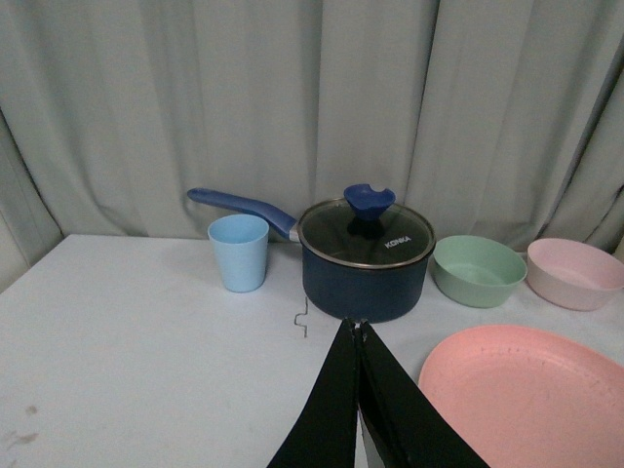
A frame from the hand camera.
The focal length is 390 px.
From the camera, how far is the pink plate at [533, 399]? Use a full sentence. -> The camera sees the pink plate at [533, 399] at a depth of 37.6 cm.
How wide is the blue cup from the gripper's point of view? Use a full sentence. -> The physical width of the blue cup comes out to 6.5 cm.
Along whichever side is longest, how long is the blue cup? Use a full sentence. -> The real-world length of the blue cup comes to approximately 10.3 cm.
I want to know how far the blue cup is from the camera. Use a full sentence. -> The camera is separated from the blue cup by 50.4 cm.
